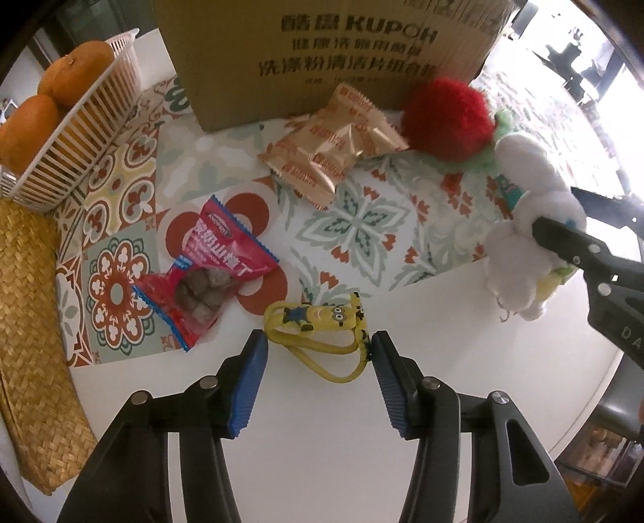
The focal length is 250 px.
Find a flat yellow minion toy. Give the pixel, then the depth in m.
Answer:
[323, 318], 0.112 m

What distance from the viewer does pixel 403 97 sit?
0.165m

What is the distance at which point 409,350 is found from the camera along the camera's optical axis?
5.88 inches

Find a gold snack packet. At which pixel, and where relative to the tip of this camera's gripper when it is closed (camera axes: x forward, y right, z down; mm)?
(334, 145), offset (4, 9, -112)

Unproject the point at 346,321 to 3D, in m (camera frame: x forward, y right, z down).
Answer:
(0.111, 0.013, 0.022)

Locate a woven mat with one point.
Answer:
(29, 321)

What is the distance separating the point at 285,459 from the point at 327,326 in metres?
0.107

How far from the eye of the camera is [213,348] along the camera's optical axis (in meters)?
0.142

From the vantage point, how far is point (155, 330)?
0.140m

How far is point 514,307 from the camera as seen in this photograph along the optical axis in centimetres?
11.4

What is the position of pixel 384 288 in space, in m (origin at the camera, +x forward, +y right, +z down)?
(0.155, 0.042, 0.009)

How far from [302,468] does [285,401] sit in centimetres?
5.5

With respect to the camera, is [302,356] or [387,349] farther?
[302,356]

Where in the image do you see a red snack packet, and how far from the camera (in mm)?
[209, 273], 126 mm

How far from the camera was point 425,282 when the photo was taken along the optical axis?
0.517 feet

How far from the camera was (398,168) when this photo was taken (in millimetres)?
171

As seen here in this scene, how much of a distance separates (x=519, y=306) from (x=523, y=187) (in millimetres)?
70

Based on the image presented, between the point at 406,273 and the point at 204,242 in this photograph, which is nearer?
the point at 204,242

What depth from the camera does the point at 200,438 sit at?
0.049 meters

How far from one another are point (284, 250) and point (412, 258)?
0.085 metres
